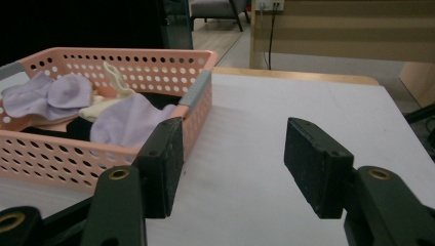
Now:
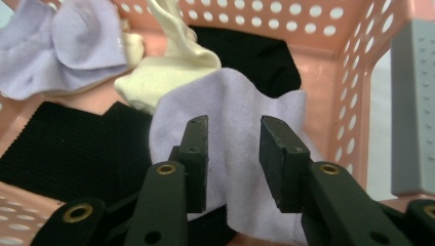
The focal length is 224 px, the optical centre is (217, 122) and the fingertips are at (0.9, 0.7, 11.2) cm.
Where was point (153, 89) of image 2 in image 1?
[100, 108]
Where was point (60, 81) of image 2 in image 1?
[45, 112]
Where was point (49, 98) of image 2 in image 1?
[33, 126]
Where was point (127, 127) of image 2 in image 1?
[80, 129]
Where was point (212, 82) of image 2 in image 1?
[129, 100]
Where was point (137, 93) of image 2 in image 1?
[91, 112]
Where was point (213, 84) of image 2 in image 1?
[129, 101]
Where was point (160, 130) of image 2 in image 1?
[98, 124]
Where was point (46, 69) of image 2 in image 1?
[39, 104]
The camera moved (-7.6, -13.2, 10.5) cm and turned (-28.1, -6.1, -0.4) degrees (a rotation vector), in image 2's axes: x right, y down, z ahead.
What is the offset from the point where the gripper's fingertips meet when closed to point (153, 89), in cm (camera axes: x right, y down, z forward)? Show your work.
Same point in image 1: (100, 108)
Lens distortion: small
Without the rotation = (100, 108) rotated by (28.1, 6.1, 0.4) degrees = (113, -13)
Disparity in y = -13 − 89 = -102 px
Pixels from centre = -13 − 122 = -135 px
Depth = (focal length × move down − pixels from centre × move ahead) ÷ disparity = (224 × (-13.2) − (-135) × 10.5) ÷ (-102) = (-2956.8 − (-1417.5)) ÷ (-102) = -1539.3 ÷ (-102) = 15.1 cm
Right of the camera = (x − centre x) × depth ÷ focal length = (153 − 217) × 15.1 ÷ 224 = -4.3 cm
Down from the camera = (y − centre y) × depth ÷ focal length = (89 − 122) × 15.1 ÷ 224 = -2.2 cm
Offset = (right, down, depth) − fingertips = (-4.3, -2.2, 15.1) − (0.9, 0.7, 11.2) = (-5.2, -2.9, 3.9) cm
Between the fingers? no
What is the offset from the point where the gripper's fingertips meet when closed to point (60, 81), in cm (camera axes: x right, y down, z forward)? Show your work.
Same point in image 1: (45, 112)
Lens distortion: small
Without the rotation = (45, 112) rotated by (28.1, 6.1, 0.4) degrees = (58, -6)
Disparity in y = -6 − 81 = -87 px
Pixels from centre = -6 − 122 = -128 px
Depth = (focal length × move down − pixels from centre × move ahead) ÷ disparity = (224 × (-13.2) − (-128) × 10.5) ÷ (-87) = (-2956.8 − (-1344)) ÷ (-87) = -1612.8 ÷ (-87) = 18.5 cm
Right of the camera ≈ -13.1 cm
Down from the camera ≈ -3.5 cm
Offset = (right, down, depth) − fingertips = (-13.1, -3.5, 18.5) − (0.9, 0.7, 11.2) = (-14.0, -4.2, 7.3) cm
Between the fingers? no
